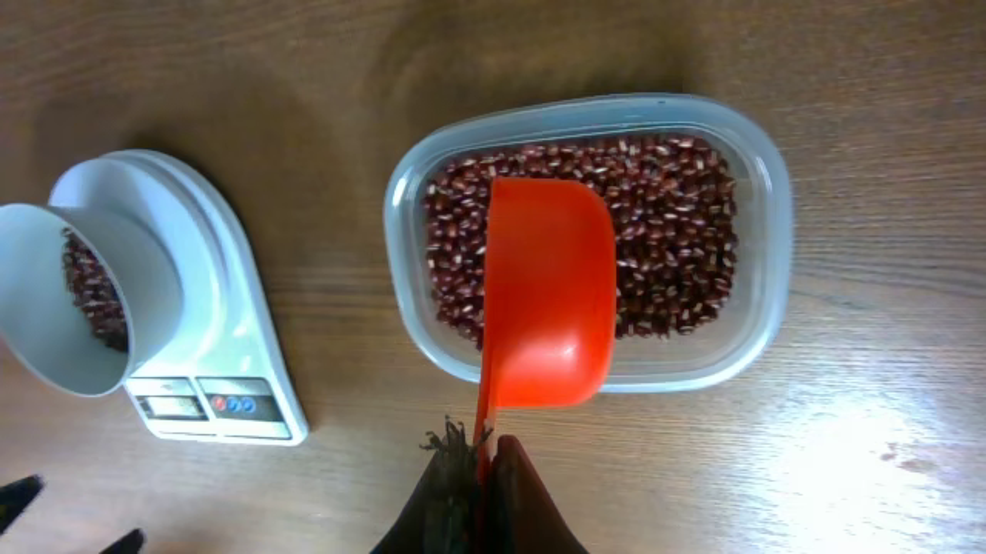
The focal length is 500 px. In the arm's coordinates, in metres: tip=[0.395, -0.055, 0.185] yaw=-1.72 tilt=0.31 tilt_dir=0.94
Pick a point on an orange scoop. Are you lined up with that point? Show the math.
Orange scoop: at (549, 302)
Spot straight below the gripper: (586, 242)
Gap right in the picture ≈ 0.009 m (measured in the arm's xy plane; from this camera angle, the point appears left of the landing spot)
Gap up in the picture ≈ 0.028 m (measured in the arm's xy plane; from this camera angle, the point appears below the landing spot)
Picture right, in the arm's axes = (cos(yaw), sin(yaw)) = (cos(-1.72), sin(-1.72)) = (-0.149, -0.989)
Picture up, in the arm's axes = (-sin(yaw), cos(yaw)) = (0.989, -0.149)
Move = gap right × picture right + gap up × picture up = 0.009 × (-0.149, -0.989) + 0.028 × (0.989, -0.149) = (0.026, -0.013) m
Goal = tip + move = (0.395, -0.055) + (0.026, -0.013) = (0.421, -0.068) m
Length of the move = √(0.026² + (-0.013)²) = 0.029 m
Lined up (within 0.02 m)? 0.029 ≥ 0.02, so no
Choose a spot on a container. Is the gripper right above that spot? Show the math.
Container: at (689, 362)
Spot straight below the gripper: (586, 242)
Gap right in the picture ≈ 0.051 m
Gap up in the picture ≈ -0.033 m
Picture right, in the arm's axes = (cos(yaw), sin(yaw)) = (cos(-1.72), sin(-1.72)) = (-0.149, -0.989)
Picture up, in the arm's axes = (-sin(yaw), cos(yaw)) = (0.989, -0.149)
Move = gap right × picture right + gap up × picture up = 0.051 × (-0.149, -0.989) + (-0.033) × (0.989, -0.149) = (-0.040, -0.046) m
Goal = tip + move = (0.395, -0.055) + (-0.040, -0.046) = (0.355, -0.101) m
Length of the move = √((-0.040)² + (-0.046)²) = 0.061 m
Lined up (within 0.02 m)? 0.061 ≥ 0.02, so no
